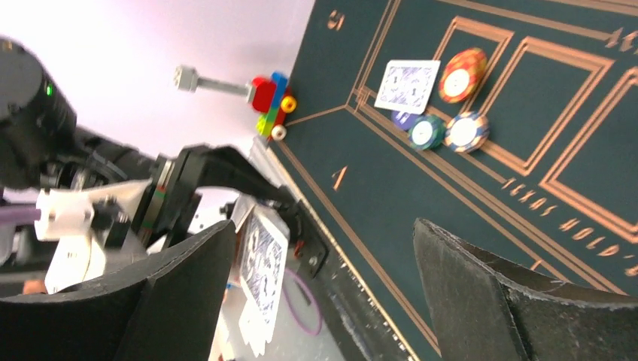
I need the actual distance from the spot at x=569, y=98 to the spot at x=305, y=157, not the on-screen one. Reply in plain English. The distance of the spot at x=569, y=98 from the spot at x=305, y=157 is about 42.2 centimetres.
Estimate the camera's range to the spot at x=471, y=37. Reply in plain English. The spot at x=471, y=37 appears at a camera distance of 35.4 centimetres.
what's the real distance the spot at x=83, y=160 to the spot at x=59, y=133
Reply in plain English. Measured point to point, the spot at x=83, y=160 and the spot at x=59, y=133 are 2.7 centimetres apart.
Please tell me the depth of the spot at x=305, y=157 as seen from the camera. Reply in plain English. The distance from the camera to the spot at x=305, y=157 is 61.9 centimetres.
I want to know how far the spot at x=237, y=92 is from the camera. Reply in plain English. The spot at x=237, y=92 has a depth from the camera of 60.8 centimetres.
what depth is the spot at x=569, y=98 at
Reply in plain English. The distance between the lens and the spot at x=569, y=98 is 27.6 centimetres.
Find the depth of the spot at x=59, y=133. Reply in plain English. Along the camera's viewing axis, the spot at x=59, y=133 is 20.0 centimetres out.
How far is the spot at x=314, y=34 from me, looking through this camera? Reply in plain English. The depth at the spot at x=314, y=34 is 61.6 centimetres.
